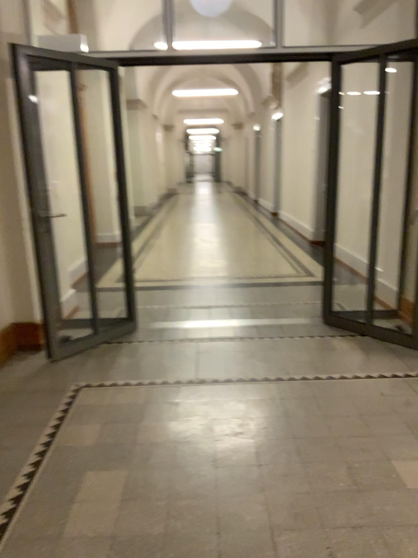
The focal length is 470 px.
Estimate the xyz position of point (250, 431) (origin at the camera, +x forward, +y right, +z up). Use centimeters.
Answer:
(241, 22, -82)

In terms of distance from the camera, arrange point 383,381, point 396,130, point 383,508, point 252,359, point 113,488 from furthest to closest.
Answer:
1. point 396,130
2. point 252,359
3. point 383,381
4. point 113,488
5. point 383,508

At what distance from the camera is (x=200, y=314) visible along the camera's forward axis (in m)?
4.19

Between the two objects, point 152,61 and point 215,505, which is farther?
point 152,61

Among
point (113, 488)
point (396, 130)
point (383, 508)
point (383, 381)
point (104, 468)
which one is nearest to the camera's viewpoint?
point (383, 508)

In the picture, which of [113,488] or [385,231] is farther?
[385,231]

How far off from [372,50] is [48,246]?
2569 mm

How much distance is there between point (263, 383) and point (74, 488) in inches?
51.3

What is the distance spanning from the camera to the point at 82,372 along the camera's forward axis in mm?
3131

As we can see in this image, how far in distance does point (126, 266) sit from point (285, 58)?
2.05 meters

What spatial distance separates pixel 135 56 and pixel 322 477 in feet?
10.3

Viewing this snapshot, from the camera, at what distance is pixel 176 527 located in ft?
5.88

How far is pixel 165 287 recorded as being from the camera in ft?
16.3

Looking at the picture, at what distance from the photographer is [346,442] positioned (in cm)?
229

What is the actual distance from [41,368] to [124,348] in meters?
0.60

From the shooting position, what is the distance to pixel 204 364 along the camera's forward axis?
126 inches

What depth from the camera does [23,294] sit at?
11.7ft

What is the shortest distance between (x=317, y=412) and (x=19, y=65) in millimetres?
3123

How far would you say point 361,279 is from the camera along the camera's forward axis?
16.3ft

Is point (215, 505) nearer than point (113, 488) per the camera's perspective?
Yes

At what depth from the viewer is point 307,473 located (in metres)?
2.07

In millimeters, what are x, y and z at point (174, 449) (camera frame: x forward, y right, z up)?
(2281, -166, -860)

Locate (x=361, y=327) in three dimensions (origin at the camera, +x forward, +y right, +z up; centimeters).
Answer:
(372, 122, -43)
